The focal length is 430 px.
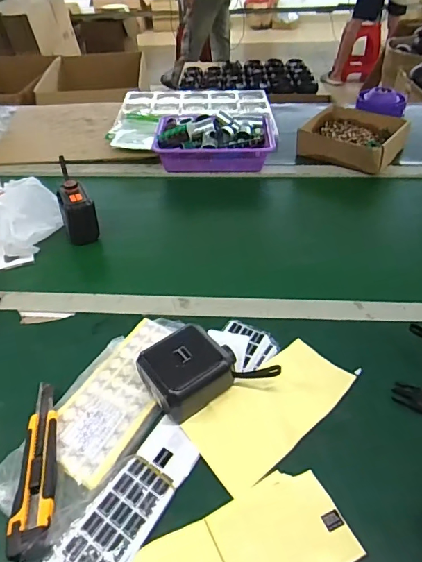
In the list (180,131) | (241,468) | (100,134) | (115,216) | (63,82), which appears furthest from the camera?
(63,82)

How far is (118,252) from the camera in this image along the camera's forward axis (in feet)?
3.455

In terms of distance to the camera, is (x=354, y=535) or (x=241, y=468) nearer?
(x=354, y=535)

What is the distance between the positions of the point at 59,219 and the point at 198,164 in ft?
1.113

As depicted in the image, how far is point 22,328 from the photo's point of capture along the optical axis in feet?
2.092

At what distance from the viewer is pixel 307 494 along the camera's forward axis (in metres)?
0.464

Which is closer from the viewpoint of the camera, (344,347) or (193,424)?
(193,424)

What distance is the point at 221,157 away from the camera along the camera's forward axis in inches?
37.47

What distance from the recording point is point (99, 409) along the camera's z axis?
0.529 metres

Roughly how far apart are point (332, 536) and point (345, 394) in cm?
15.8

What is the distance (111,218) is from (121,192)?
0.228 ft

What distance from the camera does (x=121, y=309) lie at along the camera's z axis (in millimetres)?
664

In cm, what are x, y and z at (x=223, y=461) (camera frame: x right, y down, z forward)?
(1.2, 19.2, 48.5)

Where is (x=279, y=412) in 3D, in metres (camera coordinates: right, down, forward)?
(0.080, 0.153, 0.528)

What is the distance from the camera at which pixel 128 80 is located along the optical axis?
205.5 centimetres

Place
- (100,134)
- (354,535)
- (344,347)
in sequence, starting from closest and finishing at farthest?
(354,535), (344,347), (100,134)

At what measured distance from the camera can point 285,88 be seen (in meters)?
2.515

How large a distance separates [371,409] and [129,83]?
1997 mm

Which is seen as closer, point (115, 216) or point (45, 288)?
point (45, 288)

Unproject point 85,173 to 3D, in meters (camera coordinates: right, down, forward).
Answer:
(-0.297, -0.256, 0.984)

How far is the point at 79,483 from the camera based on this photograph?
46.8cm

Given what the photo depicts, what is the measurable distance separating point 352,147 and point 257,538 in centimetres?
79.2

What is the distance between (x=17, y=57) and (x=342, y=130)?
71.85 inches
